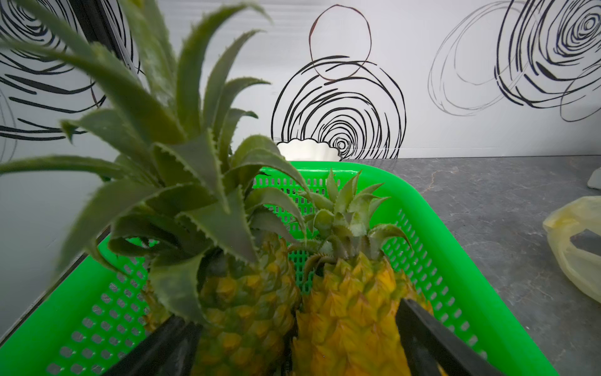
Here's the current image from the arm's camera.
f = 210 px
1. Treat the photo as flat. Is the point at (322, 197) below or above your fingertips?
Above
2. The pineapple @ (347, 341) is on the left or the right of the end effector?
Right
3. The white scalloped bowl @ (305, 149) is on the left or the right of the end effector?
Right
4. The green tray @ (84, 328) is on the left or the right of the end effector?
Left
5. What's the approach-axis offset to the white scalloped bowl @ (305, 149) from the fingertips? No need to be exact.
37 centimetres
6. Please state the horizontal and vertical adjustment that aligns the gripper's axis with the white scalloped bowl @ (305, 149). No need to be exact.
2 centimetres right, then 4 centimetres down
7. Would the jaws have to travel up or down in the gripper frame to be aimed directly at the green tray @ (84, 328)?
Down
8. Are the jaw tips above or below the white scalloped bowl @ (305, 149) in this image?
Below
